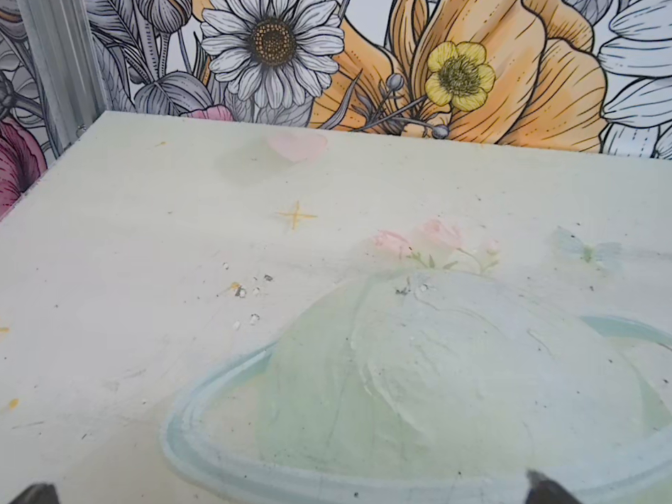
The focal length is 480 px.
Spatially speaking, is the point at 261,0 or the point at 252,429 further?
the point at 261,0

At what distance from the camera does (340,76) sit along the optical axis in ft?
1.440

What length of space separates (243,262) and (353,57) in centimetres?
22.3

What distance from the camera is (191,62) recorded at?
1.446 ft

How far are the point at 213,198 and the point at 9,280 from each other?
140mm

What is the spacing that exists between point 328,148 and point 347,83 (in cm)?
7.4

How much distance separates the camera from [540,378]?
25.5 cm

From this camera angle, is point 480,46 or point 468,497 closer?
point 468,497

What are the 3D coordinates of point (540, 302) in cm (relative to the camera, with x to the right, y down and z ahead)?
(11.8, 2.7, 29.4)

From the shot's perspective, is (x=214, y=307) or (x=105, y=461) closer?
(x=105, y=461)

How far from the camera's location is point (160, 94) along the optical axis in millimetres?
461

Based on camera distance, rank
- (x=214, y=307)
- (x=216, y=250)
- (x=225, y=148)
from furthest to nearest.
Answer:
1. (x=225, y=148)
2. (x=216, y=250)
3. (x=214, y=307)

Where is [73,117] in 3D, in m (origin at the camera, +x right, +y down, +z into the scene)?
(-0.261, -0.124, 0.448)

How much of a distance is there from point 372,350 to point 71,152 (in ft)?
0.971

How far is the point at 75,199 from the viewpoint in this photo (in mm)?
334

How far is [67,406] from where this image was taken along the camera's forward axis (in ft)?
0.725

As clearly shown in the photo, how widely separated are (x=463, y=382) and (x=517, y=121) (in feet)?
0.934

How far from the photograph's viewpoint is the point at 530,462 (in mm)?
222

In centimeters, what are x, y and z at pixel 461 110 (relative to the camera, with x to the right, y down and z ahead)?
(11.2, -12.2, 44.8)

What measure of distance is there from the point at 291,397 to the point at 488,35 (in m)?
0.327

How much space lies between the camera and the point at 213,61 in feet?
1.437

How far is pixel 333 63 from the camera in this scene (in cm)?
43.2

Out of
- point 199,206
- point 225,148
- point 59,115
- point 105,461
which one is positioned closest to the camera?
point 105,461
